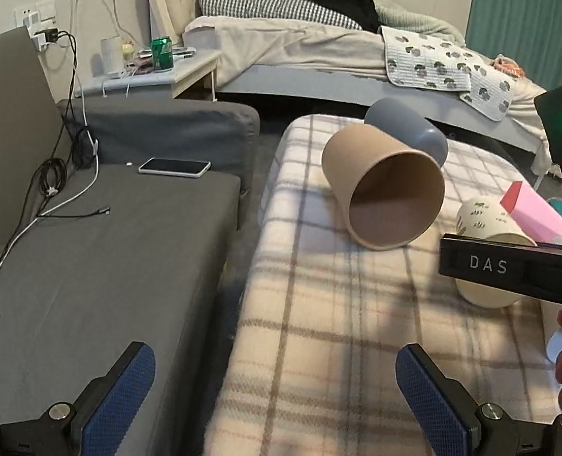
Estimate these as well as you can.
Prompt: From the camera, how far is the plaid table located at (311, 394)?
Response: In camera coordinates, the plaid table located at (311, 394) has a depth of 15.6 centimetres.

Prompt: Based on this photo, what's the distance between point (192, 15) and the plaid table located at (311, 394)?
Response: In the real scene, point (192, 15) and the plaid table located at (311, 394) are separated by 164.7 centimetres, point to point.

Prompt: I'm wondering how far point (362, 218) is from point (483, 411).
Response: As the crow flies, point (483, 411) to point (362, 218) is 21.9 centimetres.

Prompt: Do you think point (306, 133) or point (362, 218) is closer to the camera?
Response: Checking point (306, 133) against point (362, 218), the one with less depth is point (362, 218).

Prompt: Identify whichever of point (192, 15) and point (294, 198) lies farther from the camera.
Response: In this photo, of point (192, 15) and point (294, 198), the more distant one is point (192, 15).

